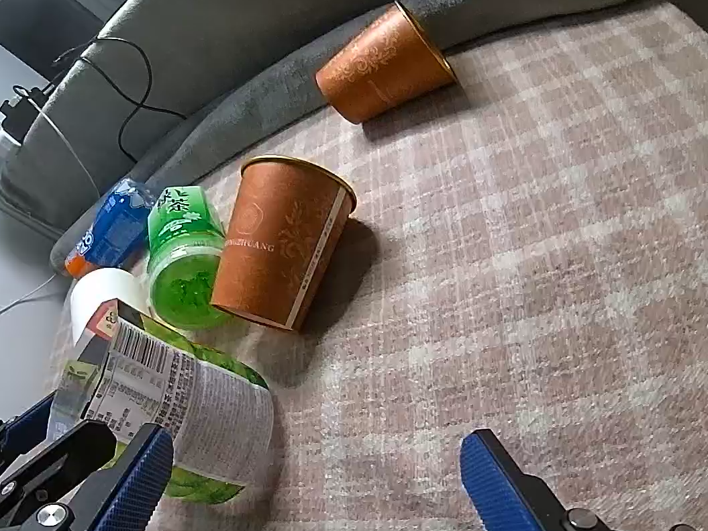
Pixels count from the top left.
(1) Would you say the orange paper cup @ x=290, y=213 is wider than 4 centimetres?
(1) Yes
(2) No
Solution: 1
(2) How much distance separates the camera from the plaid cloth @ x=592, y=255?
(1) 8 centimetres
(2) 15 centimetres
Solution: 2
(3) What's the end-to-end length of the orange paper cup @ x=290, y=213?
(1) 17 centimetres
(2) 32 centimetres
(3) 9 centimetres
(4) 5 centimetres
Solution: 3
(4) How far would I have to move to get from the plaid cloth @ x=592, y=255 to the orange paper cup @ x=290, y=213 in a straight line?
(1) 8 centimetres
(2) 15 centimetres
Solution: 2
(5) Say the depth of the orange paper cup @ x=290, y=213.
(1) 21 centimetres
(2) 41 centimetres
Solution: 1
